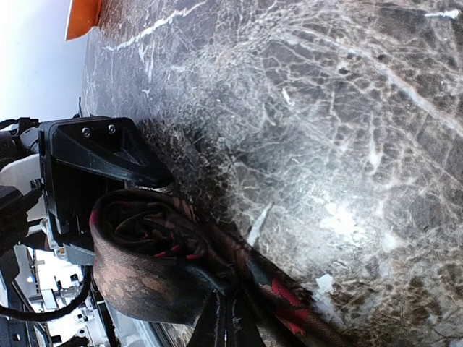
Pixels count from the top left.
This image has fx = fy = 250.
### Sideways and up-down adjustment to point the claw at the brown fabric at <164, 256> (centimetres)? Answer in a sentence.
Slide 2.3 cm left and 2.0 cm up.

